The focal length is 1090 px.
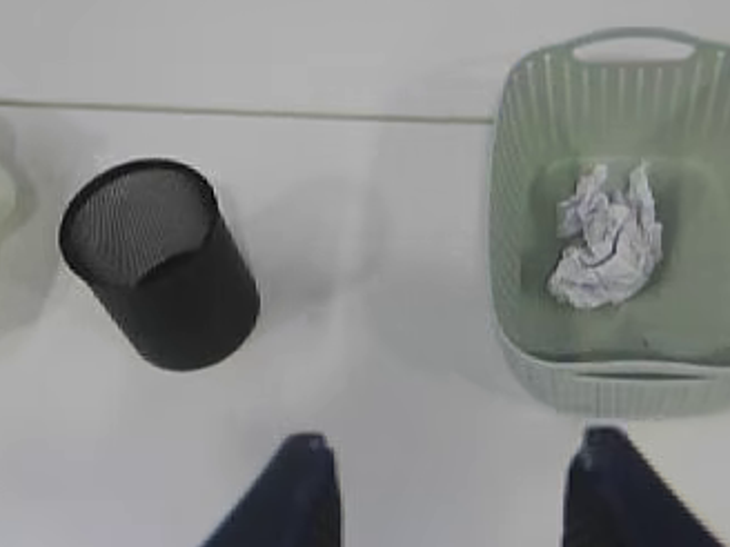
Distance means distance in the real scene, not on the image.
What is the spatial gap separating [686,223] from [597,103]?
9.0cm

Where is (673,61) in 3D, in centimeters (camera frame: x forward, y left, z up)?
(61.1, -17.6, 12.2)

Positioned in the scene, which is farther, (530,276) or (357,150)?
(357,150)

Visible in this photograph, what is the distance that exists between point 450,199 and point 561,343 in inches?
4.91

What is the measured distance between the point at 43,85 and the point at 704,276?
0.477 m

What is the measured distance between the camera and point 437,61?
2.446 feet

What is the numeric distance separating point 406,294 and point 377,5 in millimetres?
243

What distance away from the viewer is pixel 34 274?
0.708 metres

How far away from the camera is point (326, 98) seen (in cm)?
74.6

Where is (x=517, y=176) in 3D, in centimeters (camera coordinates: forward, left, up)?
(64.0, -9.0, 5.7)

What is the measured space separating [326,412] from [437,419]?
0.064 m

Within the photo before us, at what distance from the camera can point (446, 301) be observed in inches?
25.47

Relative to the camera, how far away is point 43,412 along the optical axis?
65.6 centimetres

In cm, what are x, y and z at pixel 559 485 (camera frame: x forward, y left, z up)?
(57.8, -10.3, -11.3)

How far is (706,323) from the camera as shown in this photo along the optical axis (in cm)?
60.6

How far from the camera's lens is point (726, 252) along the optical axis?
2.055 feet

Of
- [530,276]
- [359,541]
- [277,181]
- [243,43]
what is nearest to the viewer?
[359,541]

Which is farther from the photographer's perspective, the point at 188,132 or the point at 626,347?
the point at 188,132

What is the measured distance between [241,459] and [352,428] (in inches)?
2.51

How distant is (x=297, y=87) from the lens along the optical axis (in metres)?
0.755

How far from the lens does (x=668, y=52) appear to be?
62.2cm

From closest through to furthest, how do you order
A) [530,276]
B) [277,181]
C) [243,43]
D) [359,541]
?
[359,541]
[530,276]
[277,181]
[243,43]

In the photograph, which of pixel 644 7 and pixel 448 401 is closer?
pixel 448 401
